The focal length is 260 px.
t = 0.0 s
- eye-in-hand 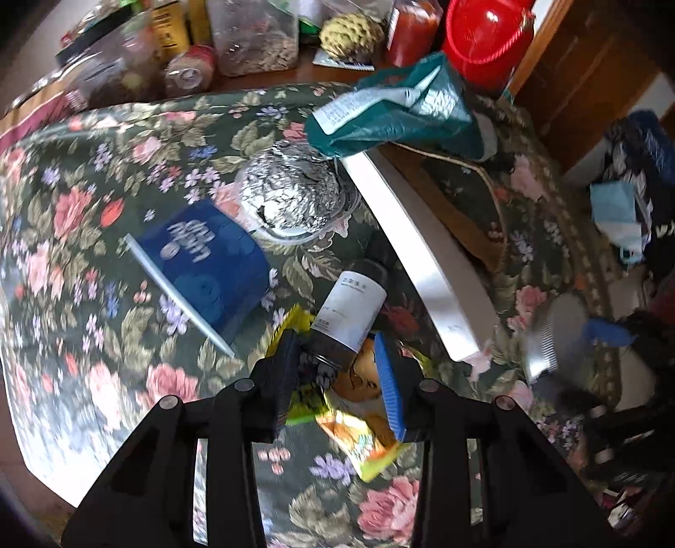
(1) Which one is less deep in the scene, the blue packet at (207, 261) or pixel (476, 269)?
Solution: the blue packet at (207, 261)
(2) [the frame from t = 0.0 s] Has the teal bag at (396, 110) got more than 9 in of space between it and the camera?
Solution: Nope.
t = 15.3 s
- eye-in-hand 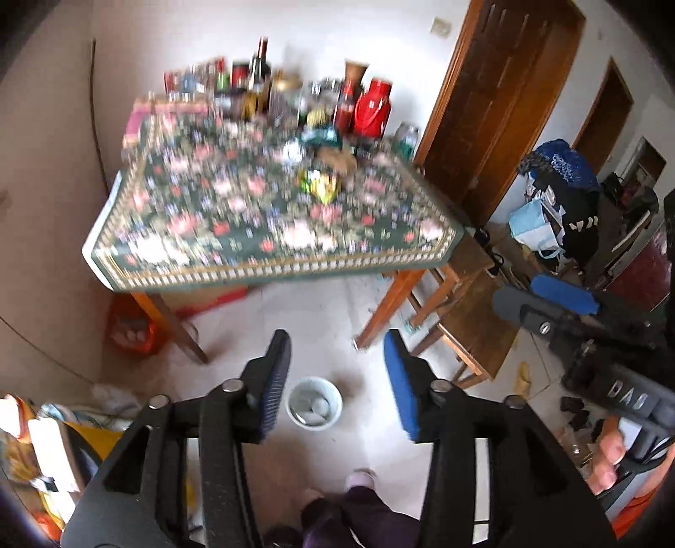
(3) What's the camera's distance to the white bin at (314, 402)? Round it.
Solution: About 35 in.
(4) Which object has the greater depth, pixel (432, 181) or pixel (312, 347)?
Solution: Pixel (432, 181) is further away.
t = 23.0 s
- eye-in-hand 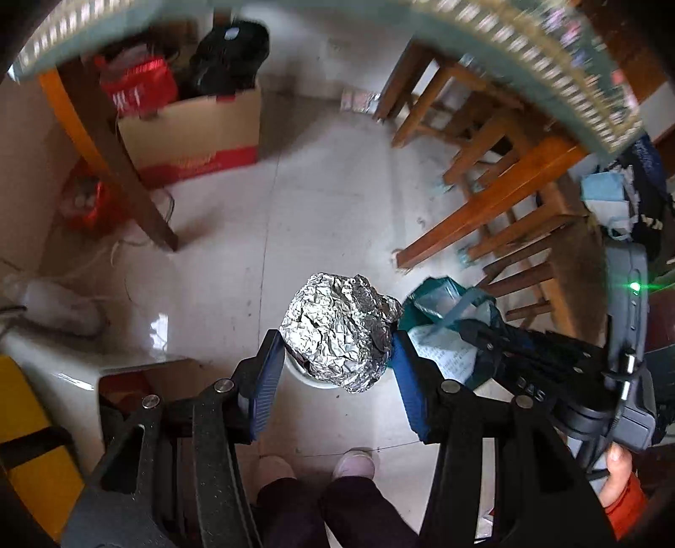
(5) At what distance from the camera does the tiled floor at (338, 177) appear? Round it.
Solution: About 32 in from the camera.
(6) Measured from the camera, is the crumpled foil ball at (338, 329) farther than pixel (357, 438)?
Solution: Nope.
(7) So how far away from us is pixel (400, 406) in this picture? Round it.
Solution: Its depth is about 25 in.
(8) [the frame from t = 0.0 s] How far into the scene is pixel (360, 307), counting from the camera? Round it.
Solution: The camera is 5 in from pixel (360, 307).
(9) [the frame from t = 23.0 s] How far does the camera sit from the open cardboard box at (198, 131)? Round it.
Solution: 20 in from the camera.
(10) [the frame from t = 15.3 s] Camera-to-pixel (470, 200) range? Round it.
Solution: About 72 in from the camera.
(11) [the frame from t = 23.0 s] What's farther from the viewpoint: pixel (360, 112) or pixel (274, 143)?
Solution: Pixel (360, 112) is deeper.
